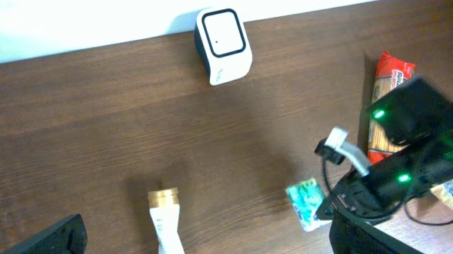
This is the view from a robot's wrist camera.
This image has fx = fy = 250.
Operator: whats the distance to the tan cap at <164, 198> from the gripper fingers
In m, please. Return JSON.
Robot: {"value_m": 0.307}
